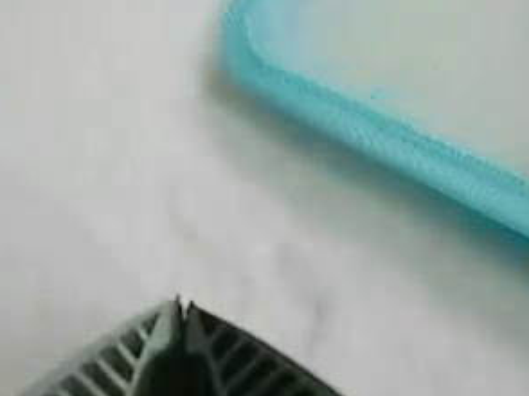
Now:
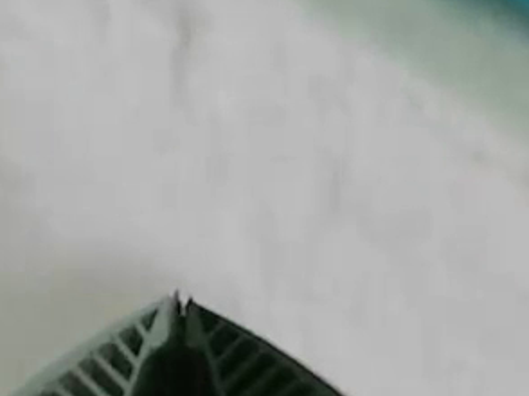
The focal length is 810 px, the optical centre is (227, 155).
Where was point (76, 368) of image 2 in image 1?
on the gripper
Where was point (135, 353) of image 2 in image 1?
on the gripper
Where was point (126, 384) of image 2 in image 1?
on the gripper
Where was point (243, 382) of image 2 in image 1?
on the gripper
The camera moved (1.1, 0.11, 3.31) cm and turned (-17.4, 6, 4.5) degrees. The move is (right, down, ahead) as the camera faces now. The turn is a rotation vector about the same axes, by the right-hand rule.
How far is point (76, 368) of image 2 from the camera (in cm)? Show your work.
Match in image 1: it moves with the camera, so can't triangulate
Depth ≈ 10.8 cm
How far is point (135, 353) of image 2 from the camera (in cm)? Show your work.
Match in image 1: it moves with the camera, so can't triangulate
Depth ≈ 11.7 cm
